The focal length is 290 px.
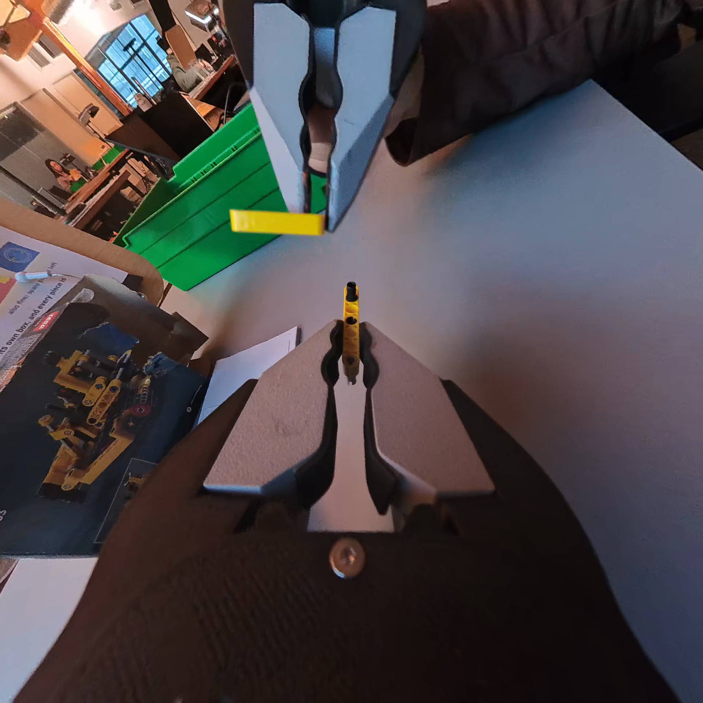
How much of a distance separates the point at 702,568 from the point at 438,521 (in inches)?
4.31

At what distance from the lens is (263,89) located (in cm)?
12.7

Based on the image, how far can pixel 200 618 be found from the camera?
0.04 metres

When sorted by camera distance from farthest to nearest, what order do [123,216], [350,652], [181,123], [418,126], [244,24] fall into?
1. [181,123]
2. [123,216]
3. [418,126]
4. [244,24]
5. [350,652]

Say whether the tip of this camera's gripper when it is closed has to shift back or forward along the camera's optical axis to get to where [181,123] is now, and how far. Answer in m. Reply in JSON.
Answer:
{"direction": "forward", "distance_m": 1.843}

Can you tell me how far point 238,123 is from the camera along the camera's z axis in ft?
1.47

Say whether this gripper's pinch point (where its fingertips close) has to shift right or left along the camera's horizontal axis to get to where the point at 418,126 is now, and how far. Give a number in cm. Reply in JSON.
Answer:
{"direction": "right", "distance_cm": 5.8}

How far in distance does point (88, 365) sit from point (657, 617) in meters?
0.31

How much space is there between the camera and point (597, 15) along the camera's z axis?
0.693ft

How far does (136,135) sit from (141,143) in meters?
0.05

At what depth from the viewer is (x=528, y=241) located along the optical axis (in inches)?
7.66

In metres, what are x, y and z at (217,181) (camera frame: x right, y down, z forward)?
(-0.146, -0.186, 0.322)

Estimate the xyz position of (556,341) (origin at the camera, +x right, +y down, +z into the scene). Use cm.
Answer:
(10.6, -0.5, 15.3)

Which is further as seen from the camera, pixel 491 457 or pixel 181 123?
pixel 181 123

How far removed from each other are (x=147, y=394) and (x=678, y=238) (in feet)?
1.16

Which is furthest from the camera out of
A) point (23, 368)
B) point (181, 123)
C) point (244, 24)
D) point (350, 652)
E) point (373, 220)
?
point (181, 123)

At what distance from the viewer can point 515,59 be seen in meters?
0.23

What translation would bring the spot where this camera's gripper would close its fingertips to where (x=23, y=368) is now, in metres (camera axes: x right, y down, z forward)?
(-0.194, 0.025, 0.022)

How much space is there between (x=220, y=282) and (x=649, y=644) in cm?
45.3

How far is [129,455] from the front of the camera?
0.22 meters

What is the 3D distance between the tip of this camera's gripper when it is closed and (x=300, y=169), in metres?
0.07

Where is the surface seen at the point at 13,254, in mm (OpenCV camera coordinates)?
(-320, -92, 279)

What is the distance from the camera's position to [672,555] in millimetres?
100

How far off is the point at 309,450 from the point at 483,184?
267 millimetres

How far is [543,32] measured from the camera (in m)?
0.22

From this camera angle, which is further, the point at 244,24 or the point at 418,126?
the point at 418,126

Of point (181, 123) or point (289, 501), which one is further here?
point (181, 123)
